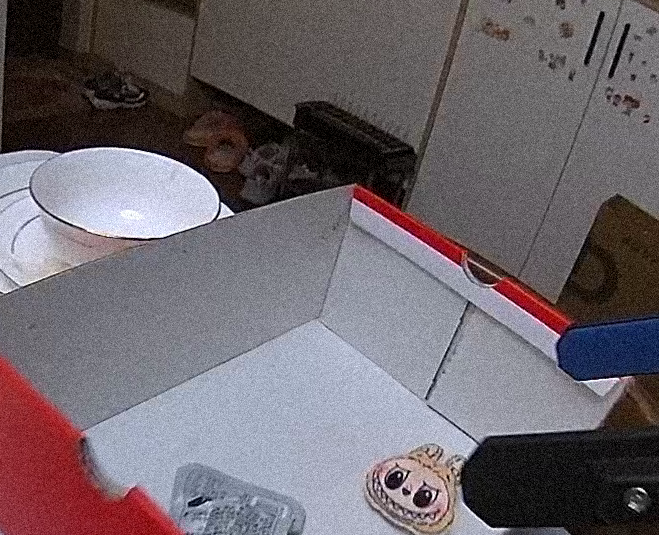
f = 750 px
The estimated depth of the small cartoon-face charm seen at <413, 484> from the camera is 387 mm.
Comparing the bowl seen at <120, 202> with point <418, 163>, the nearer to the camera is the bowl seen at <120, 202>.
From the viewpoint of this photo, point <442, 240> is 454 mm away.
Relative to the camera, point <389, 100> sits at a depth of 2208 mm.
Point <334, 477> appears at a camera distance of 411 mm.
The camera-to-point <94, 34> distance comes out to 3036 mm.
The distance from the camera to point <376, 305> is 501 mm.
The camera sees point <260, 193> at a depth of 2311 mm.
